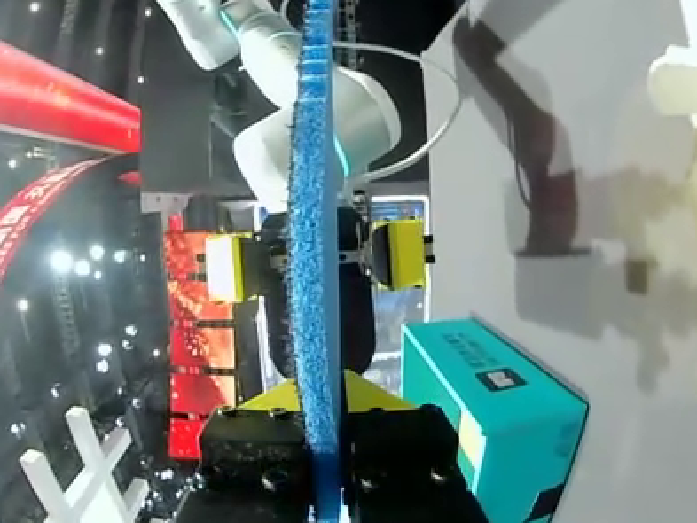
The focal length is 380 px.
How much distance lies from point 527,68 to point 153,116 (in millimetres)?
2486

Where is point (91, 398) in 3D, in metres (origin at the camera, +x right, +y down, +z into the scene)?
(-3.761, 2.086, 4.324)

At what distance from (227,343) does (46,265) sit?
3258 mm

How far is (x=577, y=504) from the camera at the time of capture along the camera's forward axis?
33.0cm

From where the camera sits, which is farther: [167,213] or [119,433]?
[167,213]

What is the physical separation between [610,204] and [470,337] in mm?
343

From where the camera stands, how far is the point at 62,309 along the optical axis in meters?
3.923

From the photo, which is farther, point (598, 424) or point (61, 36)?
point (61, 36)

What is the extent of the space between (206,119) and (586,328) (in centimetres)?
242.8

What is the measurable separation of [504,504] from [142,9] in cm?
693.5

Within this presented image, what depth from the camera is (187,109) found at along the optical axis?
2.209 metres

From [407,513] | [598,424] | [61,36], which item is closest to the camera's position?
[407,513]

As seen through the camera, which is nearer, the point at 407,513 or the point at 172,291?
the point at 407,513

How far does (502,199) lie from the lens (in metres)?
0.556

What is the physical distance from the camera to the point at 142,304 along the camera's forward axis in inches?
224.71

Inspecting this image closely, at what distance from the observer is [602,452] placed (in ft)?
1.013

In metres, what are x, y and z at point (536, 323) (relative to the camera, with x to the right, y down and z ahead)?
(0.261, 0.090, 0.474)

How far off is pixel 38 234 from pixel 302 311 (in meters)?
5.119

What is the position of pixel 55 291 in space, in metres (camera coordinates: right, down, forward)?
(-3.807, 0.467, 3.802)

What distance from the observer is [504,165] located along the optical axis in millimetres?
536

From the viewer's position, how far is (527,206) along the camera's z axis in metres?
0.485

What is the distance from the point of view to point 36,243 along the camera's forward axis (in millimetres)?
3440

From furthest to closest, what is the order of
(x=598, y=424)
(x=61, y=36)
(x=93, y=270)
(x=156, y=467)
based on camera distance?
(x=156, y=467), (x=93, y=270), (x=61, y=36), (x=598, y=424)
